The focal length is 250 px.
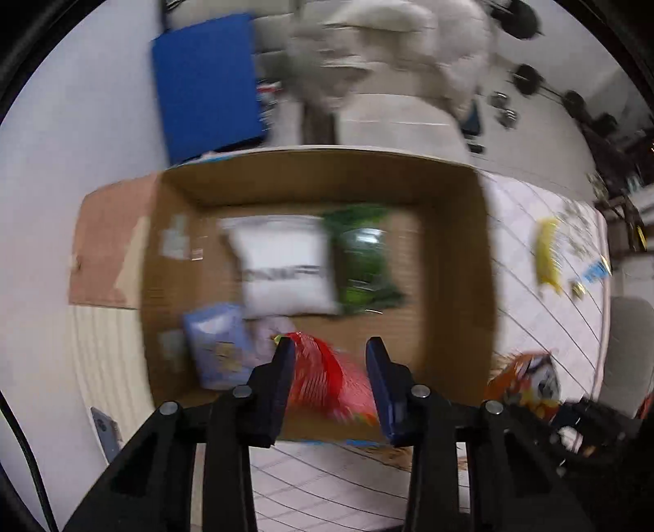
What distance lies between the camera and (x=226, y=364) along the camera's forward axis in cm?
25.9

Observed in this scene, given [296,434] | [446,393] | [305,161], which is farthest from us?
[446,393]

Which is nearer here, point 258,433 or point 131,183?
point 258,433

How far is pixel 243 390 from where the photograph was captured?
7.6cm

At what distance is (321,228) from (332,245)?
0.87 inches

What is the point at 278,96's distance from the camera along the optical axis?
0.635 m

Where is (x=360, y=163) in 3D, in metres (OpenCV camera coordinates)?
(0.028, -0.106, 0.214)

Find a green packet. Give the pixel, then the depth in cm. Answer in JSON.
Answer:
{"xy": [363, 261], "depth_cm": 24.6}

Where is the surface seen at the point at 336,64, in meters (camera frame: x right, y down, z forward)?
(0.015, -0.548, 0.471)

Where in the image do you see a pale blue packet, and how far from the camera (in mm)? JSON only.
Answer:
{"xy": [216, 347], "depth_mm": 261}

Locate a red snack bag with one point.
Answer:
(327, 377)

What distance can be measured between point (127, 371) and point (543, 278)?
2.292 ft

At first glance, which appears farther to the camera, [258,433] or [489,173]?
[489,173]

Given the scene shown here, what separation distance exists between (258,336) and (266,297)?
0.154 feet

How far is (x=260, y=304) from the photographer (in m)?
0.243

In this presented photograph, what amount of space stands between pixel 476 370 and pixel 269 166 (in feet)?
0.945

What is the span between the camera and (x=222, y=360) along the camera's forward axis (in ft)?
0.851

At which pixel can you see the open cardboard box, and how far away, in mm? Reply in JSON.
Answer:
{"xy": [318, 180], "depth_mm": 248}

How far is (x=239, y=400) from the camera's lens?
71 millimetres

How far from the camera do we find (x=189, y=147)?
564mm

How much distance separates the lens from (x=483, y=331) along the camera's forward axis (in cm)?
21.1

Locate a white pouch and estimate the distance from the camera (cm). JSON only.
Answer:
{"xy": [285, 266], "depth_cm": 24.0}
